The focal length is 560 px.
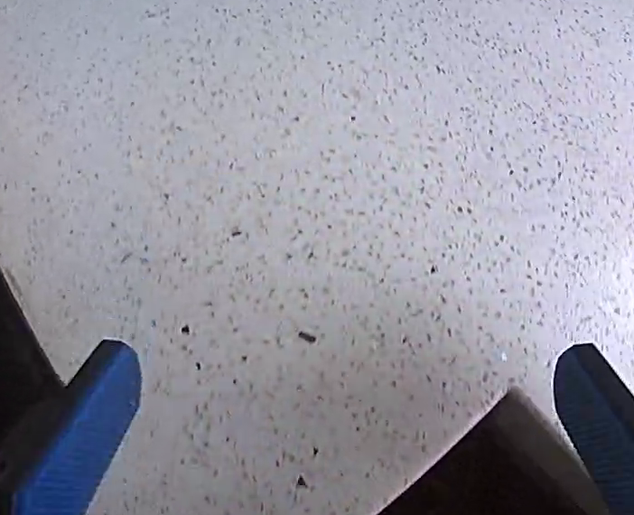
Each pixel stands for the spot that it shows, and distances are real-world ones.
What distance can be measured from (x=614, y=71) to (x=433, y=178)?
0.13 meters

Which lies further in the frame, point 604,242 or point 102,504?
point 604,242

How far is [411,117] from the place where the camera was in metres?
0.24

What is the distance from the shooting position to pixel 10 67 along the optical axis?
10.24 inches

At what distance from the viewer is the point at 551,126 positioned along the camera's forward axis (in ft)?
0.80

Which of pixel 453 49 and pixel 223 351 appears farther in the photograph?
pixel 453 49

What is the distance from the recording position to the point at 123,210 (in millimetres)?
231

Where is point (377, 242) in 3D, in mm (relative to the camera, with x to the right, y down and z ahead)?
(25, -6, 225)

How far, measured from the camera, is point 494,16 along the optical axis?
0.874ft

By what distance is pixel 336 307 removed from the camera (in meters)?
0.22

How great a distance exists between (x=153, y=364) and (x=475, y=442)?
0.425 feet

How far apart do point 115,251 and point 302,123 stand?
0.330ft

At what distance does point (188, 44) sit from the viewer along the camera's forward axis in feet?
0.86

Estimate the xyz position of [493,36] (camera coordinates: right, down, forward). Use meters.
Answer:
(0.093, -0.114, 0.262)

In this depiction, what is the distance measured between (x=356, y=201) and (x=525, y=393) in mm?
106

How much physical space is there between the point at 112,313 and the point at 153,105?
0.333 feet

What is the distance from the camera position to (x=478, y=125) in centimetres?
24.3

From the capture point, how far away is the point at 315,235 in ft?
0.74

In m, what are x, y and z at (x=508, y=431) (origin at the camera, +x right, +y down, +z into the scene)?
(0.076, 0.072, 0.208)

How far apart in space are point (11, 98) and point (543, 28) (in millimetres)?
291

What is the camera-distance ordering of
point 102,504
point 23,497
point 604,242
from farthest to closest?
point 604,242, point 102,504, point 23,497

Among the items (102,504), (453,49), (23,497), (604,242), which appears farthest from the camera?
(453,49)

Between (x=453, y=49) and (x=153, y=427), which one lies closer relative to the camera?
(x=153, y=427)
